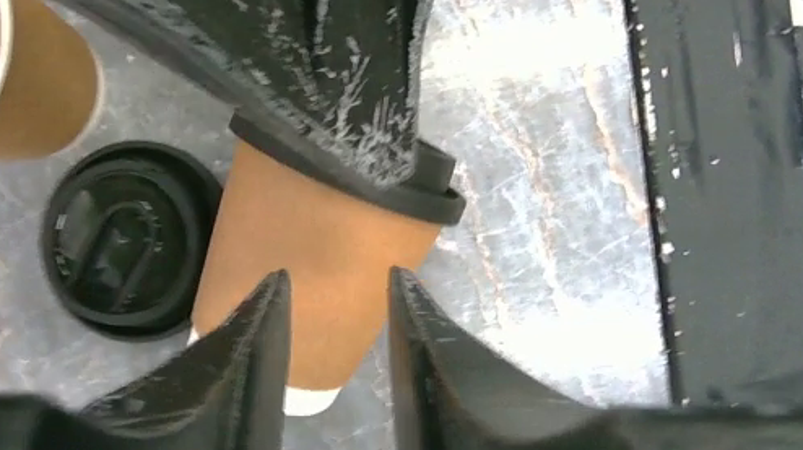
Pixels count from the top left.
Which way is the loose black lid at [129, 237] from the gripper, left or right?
left
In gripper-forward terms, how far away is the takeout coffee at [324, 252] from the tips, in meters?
0.032
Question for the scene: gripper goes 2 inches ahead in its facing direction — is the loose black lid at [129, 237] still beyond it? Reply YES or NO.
YES
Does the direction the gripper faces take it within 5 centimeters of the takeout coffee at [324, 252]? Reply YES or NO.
YES
